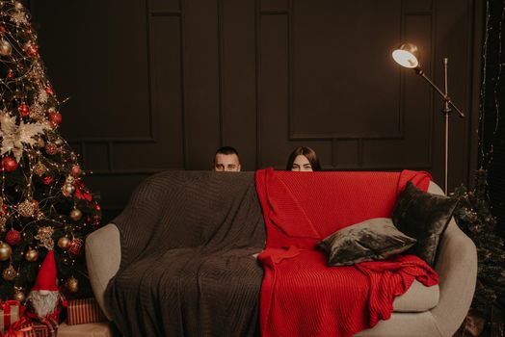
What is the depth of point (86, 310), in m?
2.312
